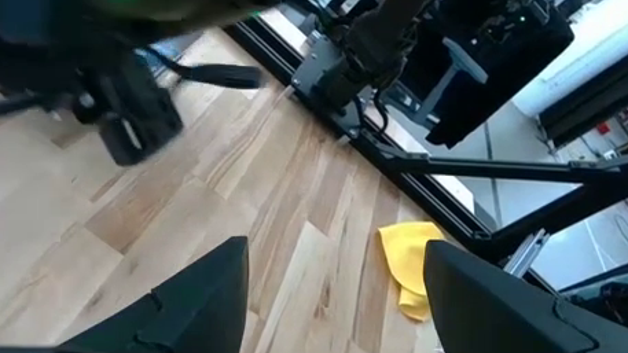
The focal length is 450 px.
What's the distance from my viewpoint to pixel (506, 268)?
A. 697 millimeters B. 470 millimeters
A.
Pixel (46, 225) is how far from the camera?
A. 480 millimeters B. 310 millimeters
B.
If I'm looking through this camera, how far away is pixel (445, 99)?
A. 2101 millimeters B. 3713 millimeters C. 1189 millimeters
A.
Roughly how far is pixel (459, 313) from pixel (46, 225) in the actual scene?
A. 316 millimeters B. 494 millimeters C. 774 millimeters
A.
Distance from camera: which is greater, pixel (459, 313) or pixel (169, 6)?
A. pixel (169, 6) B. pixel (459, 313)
A.
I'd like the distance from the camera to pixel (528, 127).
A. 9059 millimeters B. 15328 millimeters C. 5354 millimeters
C.
